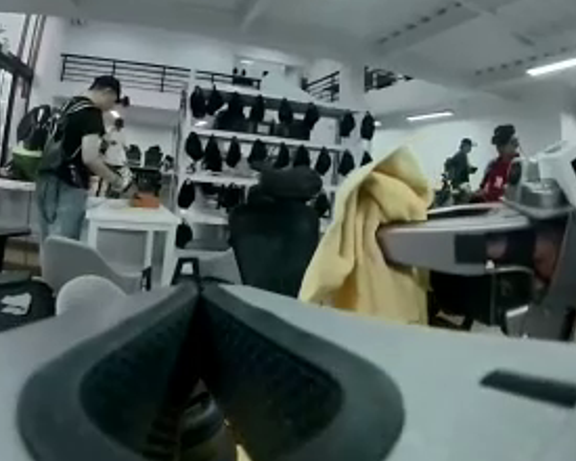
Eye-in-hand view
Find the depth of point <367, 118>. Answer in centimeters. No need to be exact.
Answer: The depth is 329 cm.
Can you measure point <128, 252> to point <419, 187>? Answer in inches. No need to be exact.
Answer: approx 120 in
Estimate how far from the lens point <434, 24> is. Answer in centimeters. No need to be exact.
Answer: It's roughly 302 cm from the lens.
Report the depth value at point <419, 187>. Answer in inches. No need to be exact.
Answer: 10 in or so.
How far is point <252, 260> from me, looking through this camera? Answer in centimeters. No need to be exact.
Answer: Around 117 cm.
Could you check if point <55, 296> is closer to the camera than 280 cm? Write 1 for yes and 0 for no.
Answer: 1
